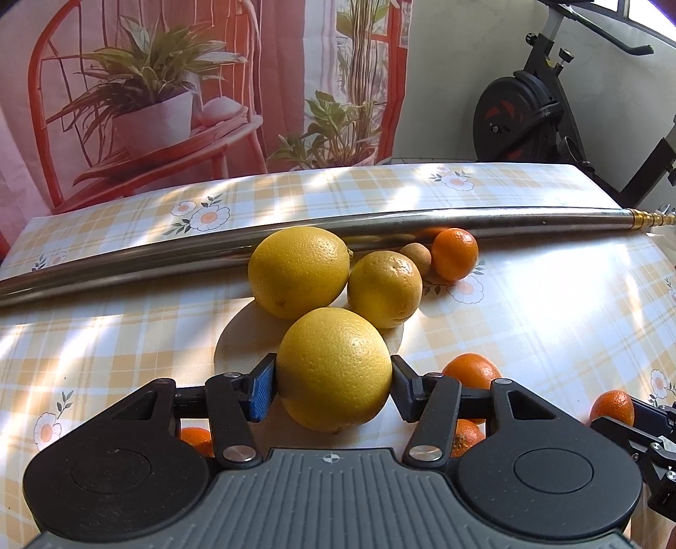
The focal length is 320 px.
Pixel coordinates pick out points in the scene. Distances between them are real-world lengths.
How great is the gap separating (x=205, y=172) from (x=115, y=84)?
24.2 cm

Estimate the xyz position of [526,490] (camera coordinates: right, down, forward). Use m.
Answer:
(0.037, 0.039, 0.042)

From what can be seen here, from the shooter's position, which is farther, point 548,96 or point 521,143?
point 521,143

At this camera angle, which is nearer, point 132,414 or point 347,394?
point 132,414

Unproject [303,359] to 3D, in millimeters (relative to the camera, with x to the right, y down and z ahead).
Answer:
(-11, 28, 118)

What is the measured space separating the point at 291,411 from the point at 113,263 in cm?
17.7

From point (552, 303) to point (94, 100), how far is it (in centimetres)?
59.0

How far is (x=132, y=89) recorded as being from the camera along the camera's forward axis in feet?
1.077

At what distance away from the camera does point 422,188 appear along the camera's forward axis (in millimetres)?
307

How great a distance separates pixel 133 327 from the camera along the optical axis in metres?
0.187

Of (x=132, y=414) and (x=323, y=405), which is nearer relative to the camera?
(x=132, y=414)

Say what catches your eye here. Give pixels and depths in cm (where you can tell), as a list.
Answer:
- small orange mandarin (454,254): 20.4 cm
- small brown round fruit (416,259)
- long steel pipe (486,220): 23.3 cm
- large round yellow citrus fruit (335,368): 11.4 cm
- worktop (106,338): 17.9 cm

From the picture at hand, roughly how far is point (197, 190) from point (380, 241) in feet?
0.678

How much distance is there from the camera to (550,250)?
0.812ft

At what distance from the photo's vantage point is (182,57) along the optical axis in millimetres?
350

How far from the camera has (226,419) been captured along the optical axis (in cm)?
7.3

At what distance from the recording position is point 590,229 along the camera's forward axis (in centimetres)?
26.1

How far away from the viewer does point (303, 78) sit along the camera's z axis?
0.549 m
